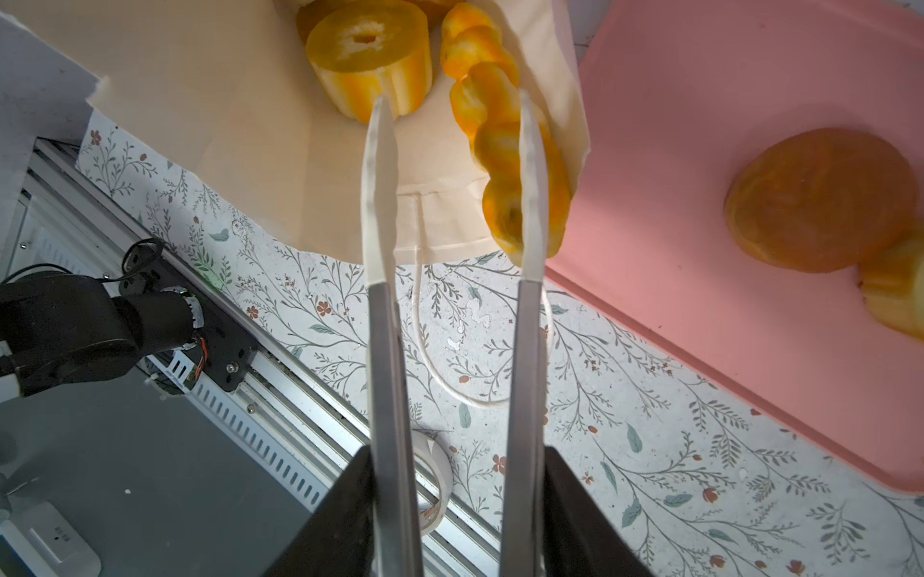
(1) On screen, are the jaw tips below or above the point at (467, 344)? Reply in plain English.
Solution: In the picture, the jaw tips are below the point at (467, 344).
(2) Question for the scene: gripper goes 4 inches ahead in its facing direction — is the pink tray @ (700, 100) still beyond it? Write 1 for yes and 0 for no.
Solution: 1
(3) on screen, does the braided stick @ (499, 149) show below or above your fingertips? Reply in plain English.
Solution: The braided stick @ (499, 149) appears above the fingertips in the shot.
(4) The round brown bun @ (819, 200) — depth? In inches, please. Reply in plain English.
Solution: Somewhere near 8.2 inches.
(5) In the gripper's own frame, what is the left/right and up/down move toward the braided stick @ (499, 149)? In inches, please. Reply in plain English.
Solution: To center the braided stick @ (499, 149) on the tool axis, the gripper moves 0.8 inches right and 2.8 inches up.
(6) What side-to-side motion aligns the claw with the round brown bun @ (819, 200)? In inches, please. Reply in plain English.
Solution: Approximately 9.3 inches right.
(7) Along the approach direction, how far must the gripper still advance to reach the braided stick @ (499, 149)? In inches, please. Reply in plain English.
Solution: 4.0 inches.
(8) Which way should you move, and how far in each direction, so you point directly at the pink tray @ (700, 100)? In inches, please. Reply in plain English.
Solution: 7.7 inches right and 3.6 inches up should do it.
